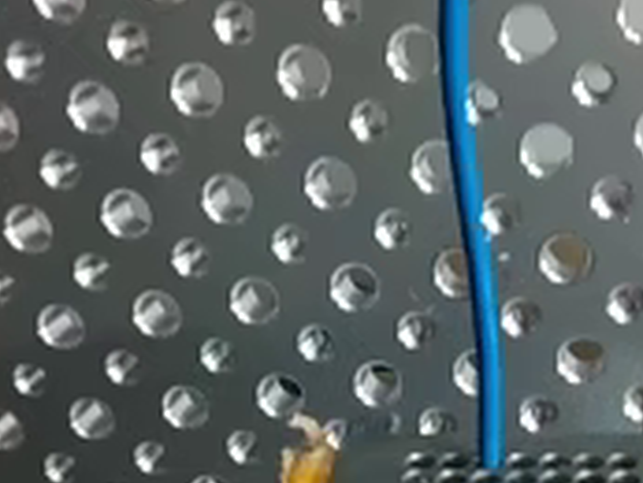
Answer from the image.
Does the gap between the lens and pixel <68, 24> exceed 40 cm?
A) No B) Yes

A

Which one's nearer, pixel <551, 299> or pixel <61, 481>?
A) pixel <551, 299> B) pixel <61, 481>

A

Answer this for the image: pixel <559, 477> closer to the camera than pixel <9, 351>?
A) Yes B) No

A

